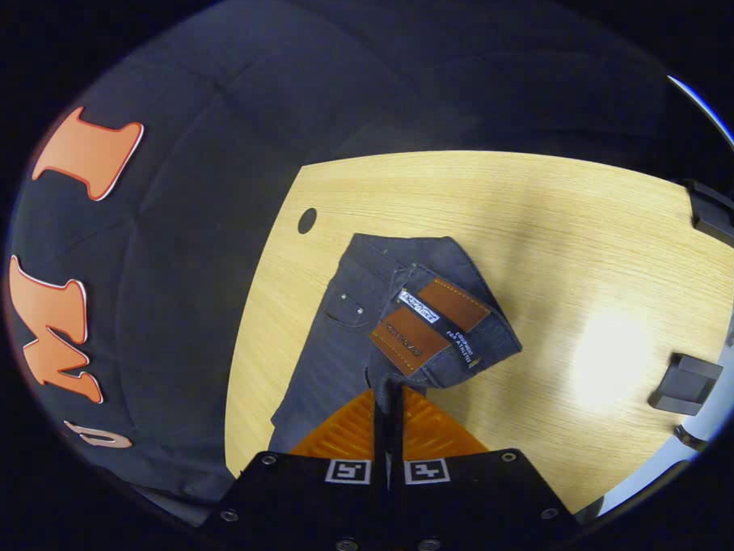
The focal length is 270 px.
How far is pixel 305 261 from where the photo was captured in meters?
0.399

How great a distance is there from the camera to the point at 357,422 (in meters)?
0.096

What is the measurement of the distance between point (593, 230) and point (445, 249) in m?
0.134

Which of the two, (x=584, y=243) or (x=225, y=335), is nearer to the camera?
(x=584, y=243)

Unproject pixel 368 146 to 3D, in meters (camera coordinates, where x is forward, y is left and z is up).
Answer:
(0.536, 0.002, 0.344)

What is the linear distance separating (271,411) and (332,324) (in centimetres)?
26.7

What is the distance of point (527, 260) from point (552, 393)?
11.9cm

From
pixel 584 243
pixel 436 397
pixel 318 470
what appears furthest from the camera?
pixel 436 397

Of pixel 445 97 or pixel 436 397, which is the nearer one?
pixel 436 397

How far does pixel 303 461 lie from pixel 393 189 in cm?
31.0

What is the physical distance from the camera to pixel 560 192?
161mm

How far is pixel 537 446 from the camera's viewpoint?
0.397 ft

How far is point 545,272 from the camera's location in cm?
16.2

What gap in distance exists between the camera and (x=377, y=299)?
272 millimetres

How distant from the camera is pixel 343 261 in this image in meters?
0.325

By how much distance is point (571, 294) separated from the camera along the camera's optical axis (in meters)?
0.144

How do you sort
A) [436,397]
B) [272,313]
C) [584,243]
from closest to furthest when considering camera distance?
[584,243] → [436,397] → [272,313]

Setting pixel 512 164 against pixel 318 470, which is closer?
pixel 318 470

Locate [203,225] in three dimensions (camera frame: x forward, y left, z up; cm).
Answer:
(40.0, 30.4, 10.6)

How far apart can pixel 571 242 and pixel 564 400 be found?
136 mm

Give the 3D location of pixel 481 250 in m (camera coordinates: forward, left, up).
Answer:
(0.205, -0.098, 0.025)

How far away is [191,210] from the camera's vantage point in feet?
1.226

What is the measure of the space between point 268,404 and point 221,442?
45.9cm
